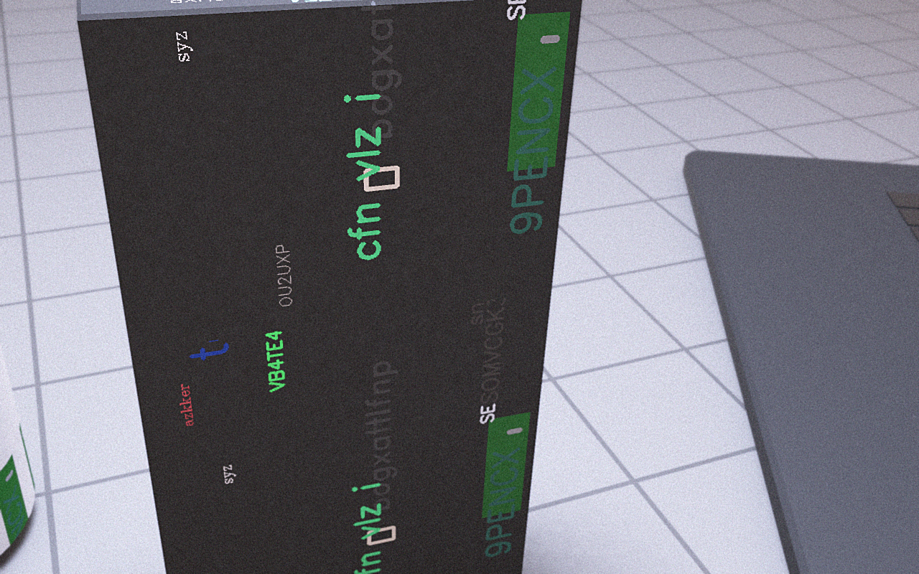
Work out how far the surface at column 816, row 149 is from the camera's viewpoint. Use centimetres. A rough figure will do. Use a full sentence.
In camera coordinates, the surface at column 816, row 149 has a depth of 57 centimeters.
Work out how far the surface at column 298, row 321 is from the camera's viewpoint. Use centimetres. A rough figure will do. Use a full sentence.
In camera coordinates, the surface at column 298, row 321 has a depth of 21 centimeters.
Work out how far the surface at column 568, row 230 is from the camera's viewpoint. Use centimetres. A rough figure will do. Use a full sentence.
In camera coordinates, the surface at column 568, row 230 has a depth of 48 centimeters.
Work out how far the surface at column 82, row 33 is from the camera's viewpoint. Use centimetres. A rough figure will do. Use a full sentence.
In camera coordinates, the surface at column 82, row 33 has a depth of 16 centimeters.
Work out how far the surface at column 464, row 143 is from the camera's viewpoint. Use centimetres. A rough figure will do. Use a full sentence.
In camera coordinates, the surface at column 464, row 143 has a depth of 20 centimeters.
Work out how far the surface at column 255, row 323 is from the camera's viewpoint. Use centimetres. A rough figure will do. Use a full sentence.
In camera coordinates, the surface at column 255, row 323 has a depth of 20 centimeters.
How far apart are the surface at column 816, row 149 and the surface at column 82, row 33 in real space, point to point, in centimetres? A rough figure will do. Use a full sentence.
A string stretched from the surface at column 816, row 149 to the surface at column 82, row 33 would measure 49 centimeters.
How far does the surface at column 391, row 226 lie from the point of view of this shot, in centimetres? A rough figure will do. Use a full sentence.
The camera depth at the surface at column 391, row 226 is 20 centimeters.
